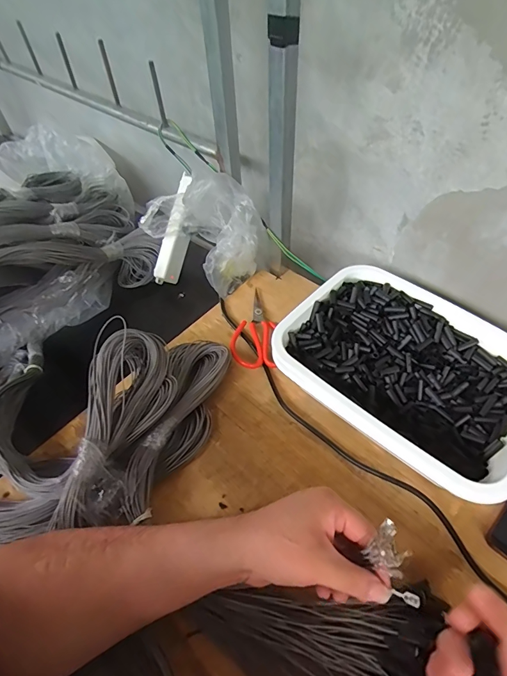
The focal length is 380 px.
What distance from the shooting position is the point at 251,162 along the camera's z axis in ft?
2.18

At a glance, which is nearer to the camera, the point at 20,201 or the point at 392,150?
the point at 392,150

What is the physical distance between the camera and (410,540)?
40.9 centimetres

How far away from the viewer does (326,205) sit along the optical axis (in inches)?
24.27

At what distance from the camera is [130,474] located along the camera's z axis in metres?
0.43

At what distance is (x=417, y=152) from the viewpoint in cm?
47.7

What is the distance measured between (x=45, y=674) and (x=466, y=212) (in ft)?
2.08

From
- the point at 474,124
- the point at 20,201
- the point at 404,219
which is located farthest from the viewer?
the point at 20,201

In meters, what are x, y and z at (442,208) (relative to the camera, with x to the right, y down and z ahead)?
(0.243, -0.167, 0.496)

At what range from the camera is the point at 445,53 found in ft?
1.31

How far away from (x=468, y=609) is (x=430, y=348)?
28.0 cm

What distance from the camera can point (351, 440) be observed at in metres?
0.47

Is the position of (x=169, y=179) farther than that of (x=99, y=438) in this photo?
Yes

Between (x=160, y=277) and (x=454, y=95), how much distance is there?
0.52m

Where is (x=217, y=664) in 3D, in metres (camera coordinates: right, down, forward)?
(-0.033, 0.301, 0.354)

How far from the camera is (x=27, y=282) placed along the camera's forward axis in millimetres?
666

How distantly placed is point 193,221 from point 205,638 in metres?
0.59

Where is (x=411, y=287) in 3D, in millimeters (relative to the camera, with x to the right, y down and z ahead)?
(221, -70, 536)

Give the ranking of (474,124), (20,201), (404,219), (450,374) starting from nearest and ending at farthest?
1. (474,124)
2. (450,374)
3. (404,219)
4. (20,201)

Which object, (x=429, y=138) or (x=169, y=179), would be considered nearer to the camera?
(x=429, y=138)

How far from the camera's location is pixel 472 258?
1.663ft

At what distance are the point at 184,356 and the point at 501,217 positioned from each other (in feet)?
1.43

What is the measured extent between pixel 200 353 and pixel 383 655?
0.38 meters
